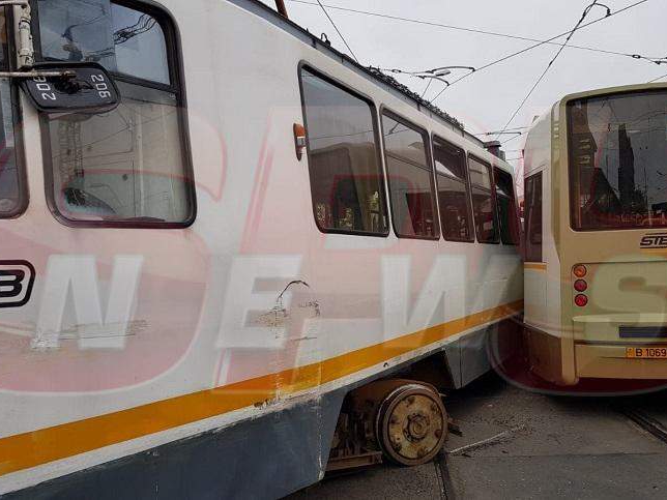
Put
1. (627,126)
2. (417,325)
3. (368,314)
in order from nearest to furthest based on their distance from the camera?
(368,314) → (417,325) → (627,126)

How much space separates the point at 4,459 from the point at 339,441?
8.22ft

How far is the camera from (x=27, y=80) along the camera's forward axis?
6.73ft

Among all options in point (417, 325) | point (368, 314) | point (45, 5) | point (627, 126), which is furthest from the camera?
point (627, 126)

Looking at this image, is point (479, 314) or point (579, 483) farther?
point (479, 314)

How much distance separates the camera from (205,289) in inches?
102

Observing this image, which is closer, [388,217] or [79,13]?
[79,13]

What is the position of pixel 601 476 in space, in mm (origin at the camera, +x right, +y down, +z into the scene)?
(2016, 1708, 4224)

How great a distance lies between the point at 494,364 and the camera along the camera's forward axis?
22.0ft

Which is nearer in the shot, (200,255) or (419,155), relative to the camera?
(200,255)

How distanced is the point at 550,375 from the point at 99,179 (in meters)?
5.23

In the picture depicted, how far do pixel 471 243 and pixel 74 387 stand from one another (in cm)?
454

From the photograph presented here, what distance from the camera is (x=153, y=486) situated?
238cm

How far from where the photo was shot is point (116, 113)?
2.39m

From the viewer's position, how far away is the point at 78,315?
2142 millimetres

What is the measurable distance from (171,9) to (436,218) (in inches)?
123

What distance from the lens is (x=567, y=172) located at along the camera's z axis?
5.89 m

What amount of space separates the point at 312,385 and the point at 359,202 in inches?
52.0

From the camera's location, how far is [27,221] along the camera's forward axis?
204cm

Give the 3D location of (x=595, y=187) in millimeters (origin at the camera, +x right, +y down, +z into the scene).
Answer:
(2714, -645, 5825)

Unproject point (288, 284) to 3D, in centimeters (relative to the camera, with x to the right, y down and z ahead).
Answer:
(-24, 18, 305)

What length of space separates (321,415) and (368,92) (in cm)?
229

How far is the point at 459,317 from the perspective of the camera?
533 centimetres
